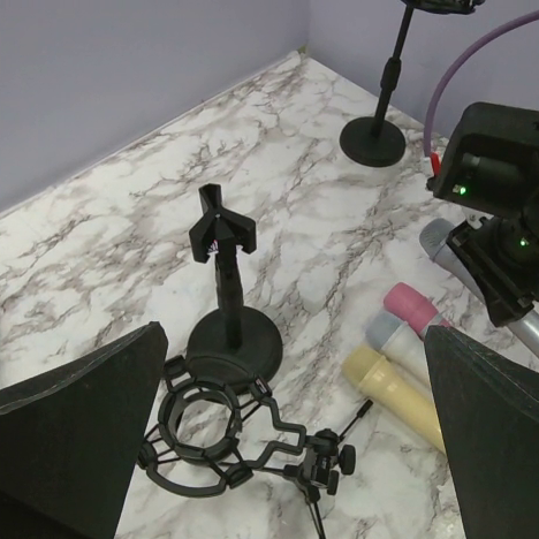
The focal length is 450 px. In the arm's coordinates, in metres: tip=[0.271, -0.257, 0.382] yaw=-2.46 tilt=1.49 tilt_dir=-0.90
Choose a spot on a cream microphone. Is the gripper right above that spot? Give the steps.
Cream microphone: at (366, 369)
Where the gripper would land: (272, 512)
Gap right in the picture ≈ 0.093 m
Gap up in the picture ≈ 0.134 m
Picture right, in the arm's axes = (cos(yaw), sin(yaw)) = (cos(-2.46), sin(-2.46)) = (-0.777, -0.630)
Picture up, in the arm's axes = (-sin(yaw), cos(yaw)) = (0.630, -0.777)
Move = gap right · picture right + gap up · picture up = 0.093 · (-0.777, -0.630) + 0.134 · (0.630, -0.777) = (0.012, -0.163) m
New position = tip + move = (0.271, -0.257) + (0.012, -0.163) = (0.283, -0.420) m
Length of the move = √(0.012² + (-0.163)²) = 0.163 m
Lined up (within 0.02 m)? 0.163 ≥ 0.02, so no
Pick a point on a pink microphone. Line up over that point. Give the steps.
Pink microphone: at (404, 302)
Where the gripper would land: (272, 512)
Gap right in the picture ≈ 0.146 m
Gap up in the picture ≈ 0.224 m
Picture right, in the arm's axes = (cos(yaw), sin(yaw)) = (cos(-2.46), sin(-2.46)) = (-0.777, -0.630)
Picture up, in the arm's axes = (-sin(yaw), cos(yaw)) = (0.630, -0.777)
Move = gap right · picture right + gap up · picture up = 0.146 · (-0.777, -0.630) + 0.224 · (0.630, -0.777) = (0.028, -0.266) m
New position = tip + move = (0.271, -0.257) + (0.028, -0.266) = (0.299, -0.523) m
Length of the move = √(0.028² + (-0.266)²) = 0.267 m
Lined up before the move (within 0.02 m)? 0.267 ≥ 0.02, so no
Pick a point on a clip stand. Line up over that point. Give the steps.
Clip stand: at (234, 346)
Where the gripper would land: (272, 512)
Gap right in the picture ≈ -0.053 m
Gap up in the picture ≈ 0.164 m
Picture right, in the arm's axes = (cos(yaw), sin(yaw)) = (cos(-2.46), sin(-2.46)) = (-0.777, -0.630)
Picture up, in the arm's axes = (-sin(yaw), cos(yaw)) = (0.630, -0.777)
Move = gap right · picture right + gap up · picture up = -0.053 · (-0.777, -0.630) + 0.164 · (0.630, -0.777) = (0.145, -0.094) m
New position = tip + move = (0.271, -0.257) + (0.145, -0.094) = (0.416, -0.351) m
Length of the move = √(0.145² + (-0.094)²) = 0.173 m
Lined up before the move (within 0.02 m)? 0.173 ≥ 0.02, so no
